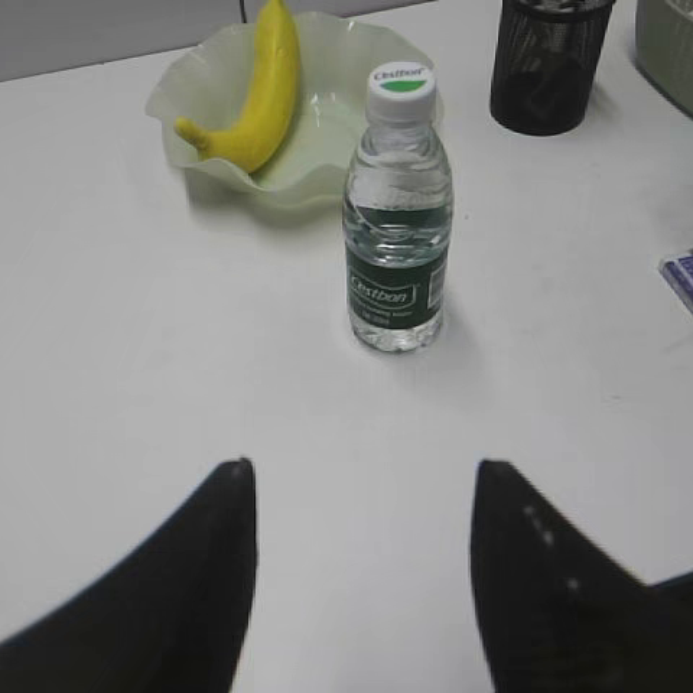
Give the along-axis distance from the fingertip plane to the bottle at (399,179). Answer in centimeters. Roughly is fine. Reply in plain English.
The forward distance from the fingertips along the gripper's pointing direction to the bottle at (399,179) is 24 centimeters.
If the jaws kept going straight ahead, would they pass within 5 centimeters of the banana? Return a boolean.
False
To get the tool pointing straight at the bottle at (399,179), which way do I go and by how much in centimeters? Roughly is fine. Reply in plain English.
Centering the claw on the bottle at (399,179) means moving it 2 centimeters to the right and 2 centimeters up.
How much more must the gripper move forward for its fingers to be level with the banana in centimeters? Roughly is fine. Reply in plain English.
Along the gripper's pointing direction, the banana lies ahead of the fingertips by 43 centimeters.
